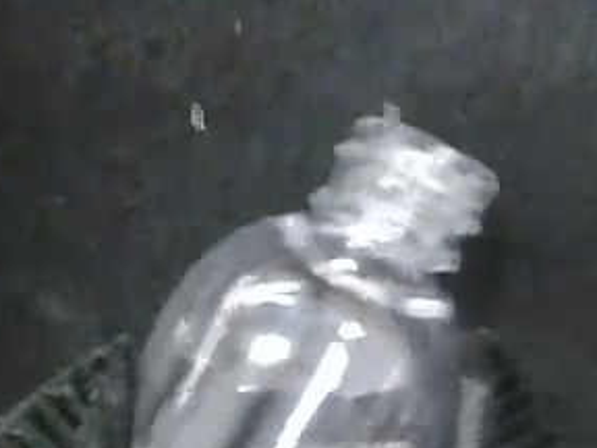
Operator: Determine whether point (73,351) is positioned farther from the camera than point (471,113). Return a boolean.
Robot: true
Operator: Determine whether point (469,5) is positioned farther from the camera than point (110,314). Return a boolean.
Robot: false
Operator: What's the depth to point (98,156) in meters?
Robot: 0.148 meters
Operator: What's the camera depth reading for point (57,164) in meters?
Robot: 0.150 meters
Operator: How far does point (81,347) lie from the point of view of this shot in meters?
Robot: 0.158 meters
Operator: So how far is point (73,351) from point (81,347) in meters?
Robot: 0.002 meters
